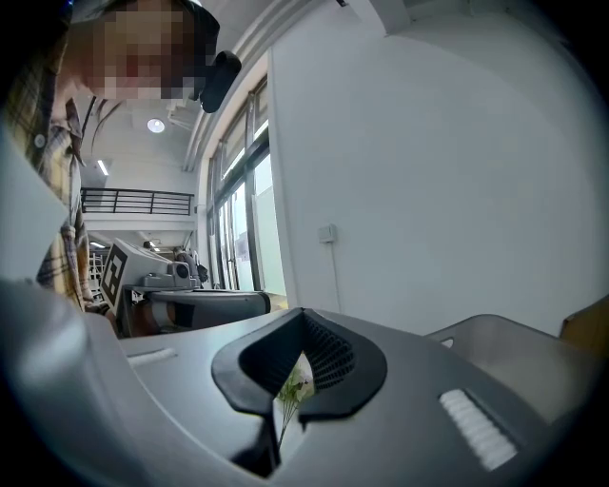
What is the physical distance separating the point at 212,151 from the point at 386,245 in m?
5.235

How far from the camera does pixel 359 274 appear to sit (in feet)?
2.012

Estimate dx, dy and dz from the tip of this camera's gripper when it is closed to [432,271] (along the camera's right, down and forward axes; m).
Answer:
(0.463, 0.066, 0.312)

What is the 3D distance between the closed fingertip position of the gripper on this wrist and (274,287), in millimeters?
1659

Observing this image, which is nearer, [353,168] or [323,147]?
[353,168]

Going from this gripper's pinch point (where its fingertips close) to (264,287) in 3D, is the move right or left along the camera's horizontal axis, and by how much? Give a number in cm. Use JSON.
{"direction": "left", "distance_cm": 53.4}

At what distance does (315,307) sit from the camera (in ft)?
2.530

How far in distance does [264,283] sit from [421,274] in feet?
5.561

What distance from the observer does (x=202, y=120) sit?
2.611 metres

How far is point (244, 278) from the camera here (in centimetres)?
212.7

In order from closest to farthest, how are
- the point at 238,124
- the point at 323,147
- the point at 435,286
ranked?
the point at 435,286, the point at 323,147, the point at 238,124

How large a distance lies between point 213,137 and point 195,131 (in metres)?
0.564

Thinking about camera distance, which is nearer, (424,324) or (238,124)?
(424,324)

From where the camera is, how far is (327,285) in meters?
0.721

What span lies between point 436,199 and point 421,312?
16.83 inches

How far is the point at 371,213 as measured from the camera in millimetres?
575

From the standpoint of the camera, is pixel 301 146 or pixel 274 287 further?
pixel 274 287

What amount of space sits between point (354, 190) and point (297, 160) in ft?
1.499

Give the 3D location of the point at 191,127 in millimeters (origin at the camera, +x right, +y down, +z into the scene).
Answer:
(-3226, -3123, 2805)

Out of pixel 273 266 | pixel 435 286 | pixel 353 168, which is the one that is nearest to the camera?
pixel 435 286

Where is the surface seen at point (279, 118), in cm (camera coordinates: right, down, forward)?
(-22.5, -100.1, 98.5)

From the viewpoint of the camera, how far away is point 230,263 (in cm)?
237.1

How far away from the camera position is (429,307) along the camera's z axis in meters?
0.414

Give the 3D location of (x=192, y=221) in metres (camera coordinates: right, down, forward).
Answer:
(-4.019, -0.622, 4.319)

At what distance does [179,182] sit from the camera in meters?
3.905

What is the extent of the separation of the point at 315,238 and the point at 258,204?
52.75 inches

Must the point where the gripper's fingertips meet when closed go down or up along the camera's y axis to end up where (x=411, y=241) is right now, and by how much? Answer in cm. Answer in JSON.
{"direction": "up", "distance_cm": 4.4}
